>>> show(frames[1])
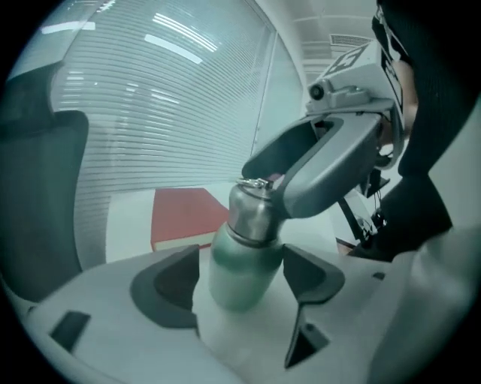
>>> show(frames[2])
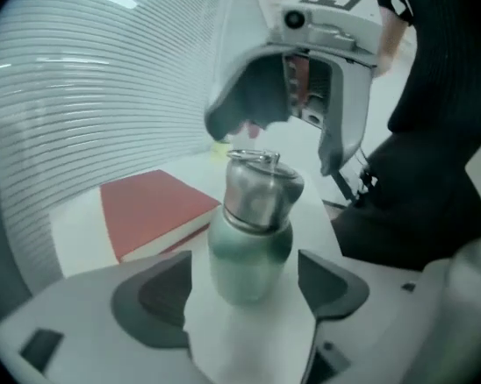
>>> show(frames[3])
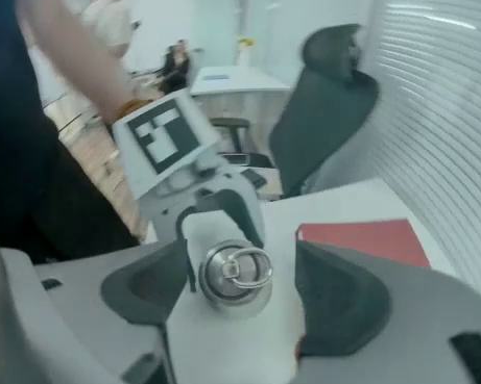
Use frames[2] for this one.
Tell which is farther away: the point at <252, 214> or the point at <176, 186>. the point at <176, 186>
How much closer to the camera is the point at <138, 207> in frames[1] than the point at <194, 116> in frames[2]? 34.3 cm
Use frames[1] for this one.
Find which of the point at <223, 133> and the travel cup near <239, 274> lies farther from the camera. the point at <223, 133>
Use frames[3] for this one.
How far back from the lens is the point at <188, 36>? approx. 194.6 cm
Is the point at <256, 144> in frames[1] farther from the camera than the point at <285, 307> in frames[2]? yep
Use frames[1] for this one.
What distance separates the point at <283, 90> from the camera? approx. 87.8 cm
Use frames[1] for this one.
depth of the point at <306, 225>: approx. 33.7 cm
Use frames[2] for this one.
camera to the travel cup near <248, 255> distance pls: approx. 8.1 cm
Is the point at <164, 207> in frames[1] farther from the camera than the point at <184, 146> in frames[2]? nope
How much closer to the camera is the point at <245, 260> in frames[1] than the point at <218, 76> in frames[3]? 88.9 cm
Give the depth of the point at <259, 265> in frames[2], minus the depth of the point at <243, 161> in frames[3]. -71.5 cm
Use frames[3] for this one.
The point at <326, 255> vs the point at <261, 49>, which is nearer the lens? the point at <326, 255>
